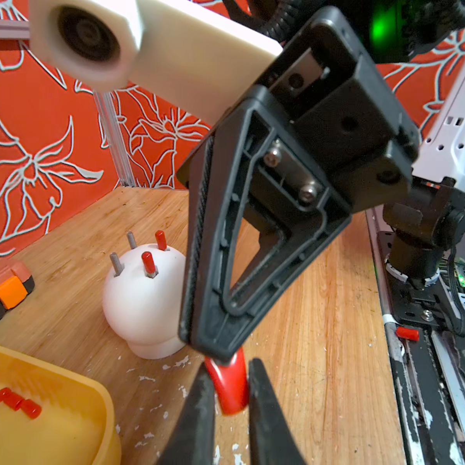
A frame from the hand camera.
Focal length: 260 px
Q1. How big is the sideways gap from the hand to the white dome at 140,299, and which way in centimetres? A rough figure will do. Answer in a sentence.
A1. Laterally, the white dome at 140,299 lies away from the gripper tips by 10 centimeters to the left.

Q2. Tool tip moves 9 centimeters along its heading. Still short of the white dome at 140,299 afterwards?
A2. yes

